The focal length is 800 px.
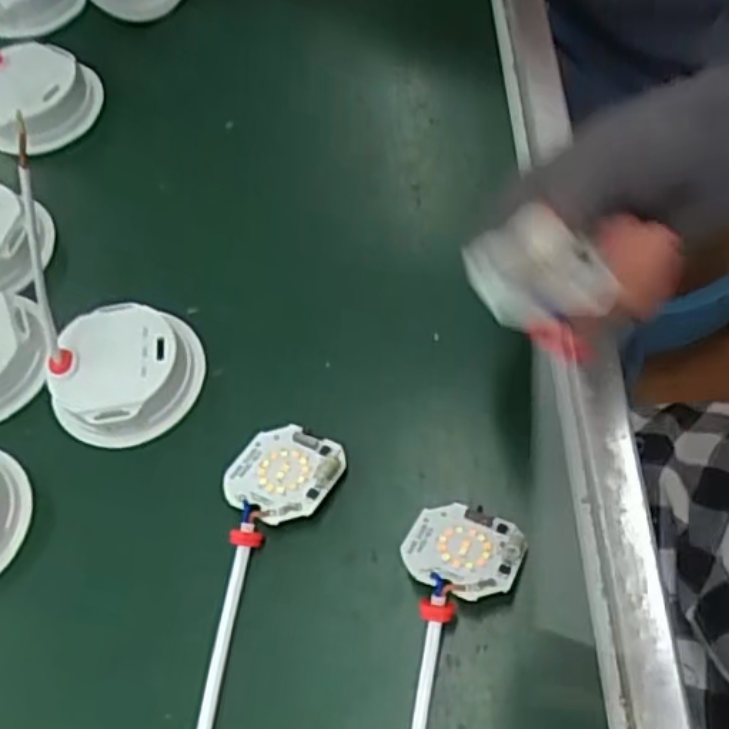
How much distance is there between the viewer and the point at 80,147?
502mm

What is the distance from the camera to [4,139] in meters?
0.491

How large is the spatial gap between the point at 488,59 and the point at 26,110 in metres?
0.377

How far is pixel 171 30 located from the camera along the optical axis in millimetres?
525

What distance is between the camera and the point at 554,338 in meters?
0.269

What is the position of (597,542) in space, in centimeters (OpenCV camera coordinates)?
(10.1, 7.8, 33.6)

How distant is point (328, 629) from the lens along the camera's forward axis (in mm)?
338

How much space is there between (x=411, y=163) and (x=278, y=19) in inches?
14.13

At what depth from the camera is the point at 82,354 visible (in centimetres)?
39.5

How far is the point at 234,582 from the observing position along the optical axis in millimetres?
349

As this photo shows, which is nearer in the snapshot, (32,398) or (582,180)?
(582,180)

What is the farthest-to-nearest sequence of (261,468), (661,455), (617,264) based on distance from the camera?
(661,455) → (261,468) → (617,264)

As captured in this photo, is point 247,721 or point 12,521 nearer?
point 247,721

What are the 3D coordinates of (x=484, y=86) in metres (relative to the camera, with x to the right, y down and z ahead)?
(0.106, -0.240, 0.688)

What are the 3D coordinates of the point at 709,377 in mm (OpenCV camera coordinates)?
(537, 21, 1185)

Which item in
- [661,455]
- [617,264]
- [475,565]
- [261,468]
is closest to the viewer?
[617,264]

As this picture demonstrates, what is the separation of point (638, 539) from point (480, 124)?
46.3cm

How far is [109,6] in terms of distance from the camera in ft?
1.709

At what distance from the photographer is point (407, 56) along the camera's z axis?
2.316ft

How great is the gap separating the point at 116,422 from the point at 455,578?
0.172 m

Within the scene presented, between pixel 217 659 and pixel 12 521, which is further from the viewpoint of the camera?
pixel 12 521

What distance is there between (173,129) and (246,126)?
0.046 m

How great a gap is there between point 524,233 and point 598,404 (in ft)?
0.366
